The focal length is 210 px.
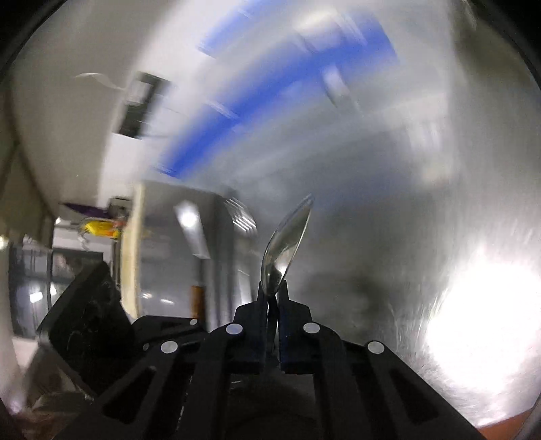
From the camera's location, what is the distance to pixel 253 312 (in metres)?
0.092

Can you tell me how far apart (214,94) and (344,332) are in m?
0.388

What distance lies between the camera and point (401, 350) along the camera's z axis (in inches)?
4.70

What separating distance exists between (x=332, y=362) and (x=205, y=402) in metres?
0.042

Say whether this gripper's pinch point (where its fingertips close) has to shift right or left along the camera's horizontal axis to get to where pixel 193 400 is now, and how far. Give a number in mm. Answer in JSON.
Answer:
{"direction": "left", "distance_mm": 22}

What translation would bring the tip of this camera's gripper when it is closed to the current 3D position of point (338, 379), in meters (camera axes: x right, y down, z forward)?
(0.020, 0.008, -0.079)

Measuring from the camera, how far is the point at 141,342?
0.454ft

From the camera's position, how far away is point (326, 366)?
0.185 ft

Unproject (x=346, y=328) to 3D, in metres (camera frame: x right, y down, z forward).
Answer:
(0.064, 0.078, 0.155)

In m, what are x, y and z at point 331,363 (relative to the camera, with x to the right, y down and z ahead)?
(0.021, 0.042, 0.058)

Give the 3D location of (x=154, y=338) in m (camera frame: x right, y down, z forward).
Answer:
(-0.096, 0.086, 0.141)

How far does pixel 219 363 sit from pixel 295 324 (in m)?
0.038

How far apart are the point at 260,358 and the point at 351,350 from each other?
34 millimetres

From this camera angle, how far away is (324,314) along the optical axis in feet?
0.555

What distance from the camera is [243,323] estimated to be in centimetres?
8.4

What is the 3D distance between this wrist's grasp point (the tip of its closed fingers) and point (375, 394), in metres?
0.091

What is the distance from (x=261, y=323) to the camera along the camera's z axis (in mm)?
85

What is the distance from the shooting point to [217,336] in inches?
2.84

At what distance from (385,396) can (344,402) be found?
0.015 m

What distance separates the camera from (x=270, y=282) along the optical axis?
10.7 centimetres
